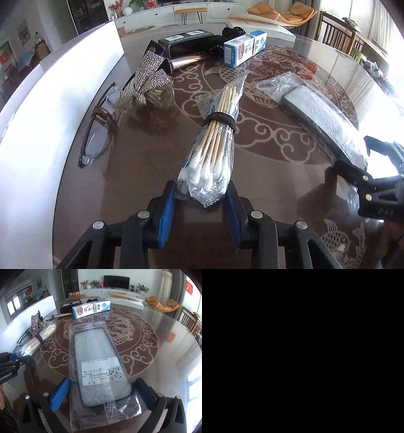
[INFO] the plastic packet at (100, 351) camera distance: 0.136m.
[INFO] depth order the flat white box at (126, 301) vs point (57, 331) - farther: The flat white box at (126, 301).
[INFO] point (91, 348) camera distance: 0.140m.
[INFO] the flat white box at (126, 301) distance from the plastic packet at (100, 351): 0.346m.
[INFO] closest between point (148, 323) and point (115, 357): Point (115, 357).
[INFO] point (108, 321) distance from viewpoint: 0.219m.
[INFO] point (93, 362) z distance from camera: 0.122m.
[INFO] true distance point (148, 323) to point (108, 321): 0.149m.
